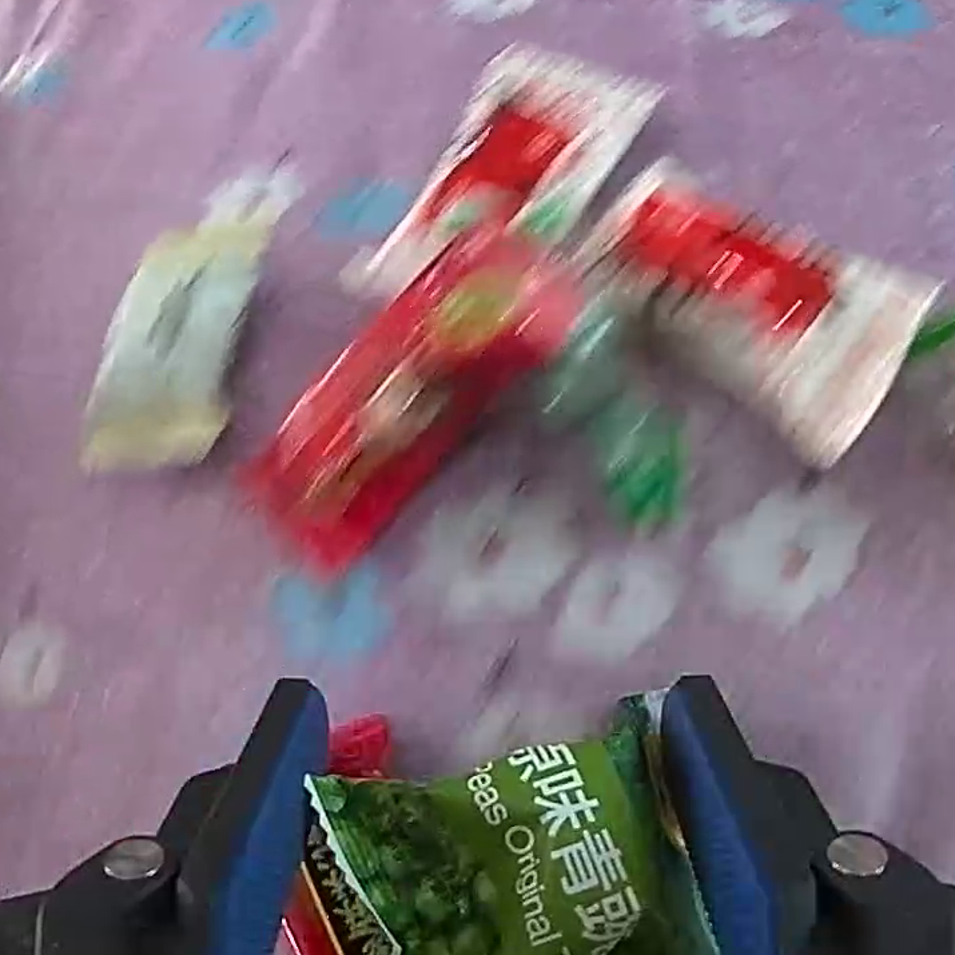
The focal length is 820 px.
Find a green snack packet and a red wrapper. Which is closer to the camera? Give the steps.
Green snack packet: pixel (501, 884), depth ≈ 10.0 cm
Red wrapper: pixel (494, 305), depth ≈ 13.0 cm
Depths: 10.0 < 13.0
Answer: green snack packet
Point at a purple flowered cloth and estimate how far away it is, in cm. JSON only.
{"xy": [910, 40], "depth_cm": 17.2}
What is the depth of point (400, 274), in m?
0.160
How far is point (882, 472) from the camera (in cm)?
13.4
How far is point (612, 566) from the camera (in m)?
0.137
